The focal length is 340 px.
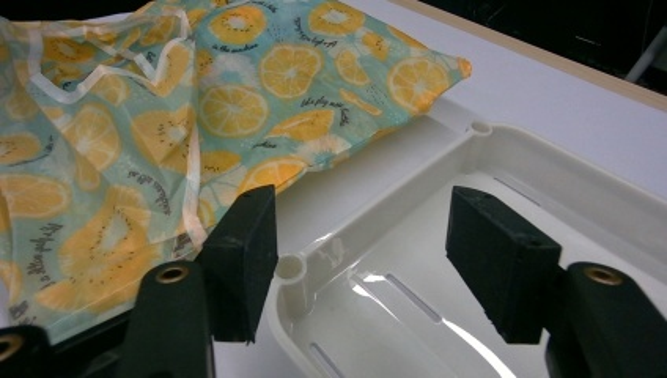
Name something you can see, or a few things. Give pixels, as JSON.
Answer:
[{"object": "cloth", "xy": [197, 111]}]

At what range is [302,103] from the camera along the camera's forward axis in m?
0.25

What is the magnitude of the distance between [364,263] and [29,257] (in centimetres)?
15.8

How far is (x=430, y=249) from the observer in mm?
206

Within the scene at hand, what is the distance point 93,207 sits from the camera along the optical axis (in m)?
0.17

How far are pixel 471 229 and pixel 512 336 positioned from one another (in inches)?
0.99

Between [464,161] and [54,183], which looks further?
[464,161]

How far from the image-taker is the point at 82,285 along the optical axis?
0.453 ft

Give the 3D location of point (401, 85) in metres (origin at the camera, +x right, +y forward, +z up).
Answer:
(0.050, 0.250, 0.075)

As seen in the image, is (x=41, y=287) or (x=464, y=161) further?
(x=464, y=161)

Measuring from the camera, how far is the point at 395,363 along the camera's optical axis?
0.531 ft

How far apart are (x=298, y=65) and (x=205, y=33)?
3.12 inches

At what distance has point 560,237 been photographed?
0.717 ft

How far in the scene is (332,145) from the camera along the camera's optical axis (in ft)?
0.69

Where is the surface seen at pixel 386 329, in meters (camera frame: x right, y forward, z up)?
(0.027, 0.172, -0.071)

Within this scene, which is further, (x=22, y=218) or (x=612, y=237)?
(x=612, y=237)

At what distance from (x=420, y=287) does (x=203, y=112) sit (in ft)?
0.59

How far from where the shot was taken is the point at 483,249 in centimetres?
8.0
